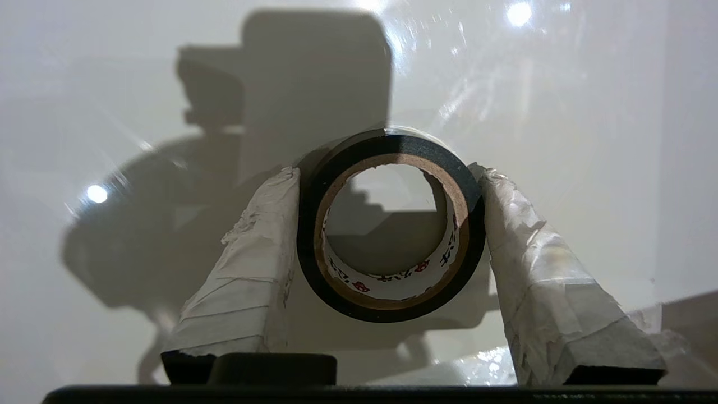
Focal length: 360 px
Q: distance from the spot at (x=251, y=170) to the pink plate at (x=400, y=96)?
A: The camera can't see the pink plate from here.
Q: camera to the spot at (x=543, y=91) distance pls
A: I'd say 31.5cm.
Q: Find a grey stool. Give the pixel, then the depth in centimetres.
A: I'd need a view that shows the grey stool, and this one doesn't.
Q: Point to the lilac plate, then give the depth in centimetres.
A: I'd need a view that shows the lilac plate, and this one doesn't.
